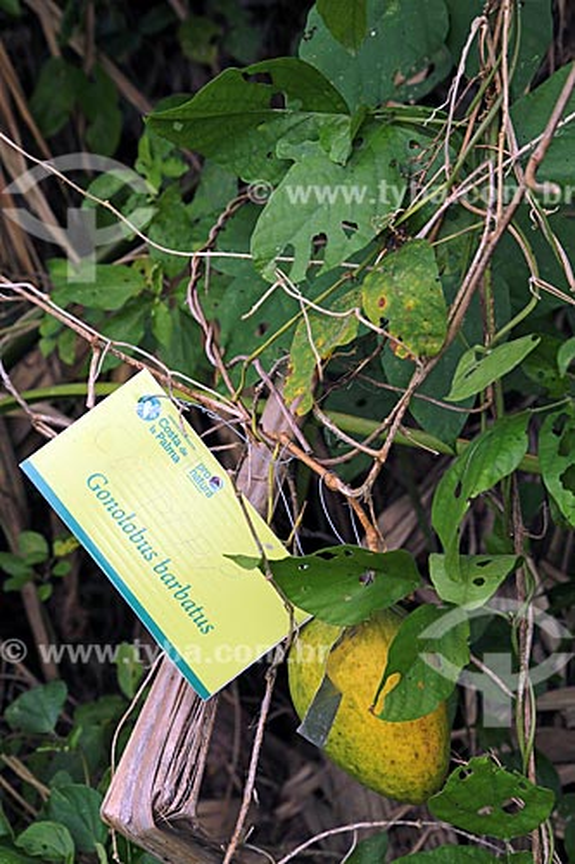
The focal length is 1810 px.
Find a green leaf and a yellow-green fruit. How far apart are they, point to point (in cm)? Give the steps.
Green leaf: pixel (254, 116), depth ≈ 84.3 cm
Yellow-green fruit: pixel (354, 723), depth ≈ 80.7 cm
Difference across the image ≈ 28.0 cm
Depth difference = 84.3 − 80.7 = 3.6 cm
Total distance = √(difference across the image² + depth difference²) = √(28.0² + 3.6²) = 28.2 cm
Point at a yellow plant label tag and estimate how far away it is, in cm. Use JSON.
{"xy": [164, 531], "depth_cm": 83.3}
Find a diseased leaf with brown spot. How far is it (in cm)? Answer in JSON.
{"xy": [322, 348], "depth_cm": 81.5}
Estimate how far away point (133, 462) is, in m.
0.834
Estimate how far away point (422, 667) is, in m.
0.794
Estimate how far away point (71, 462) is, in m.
0.832
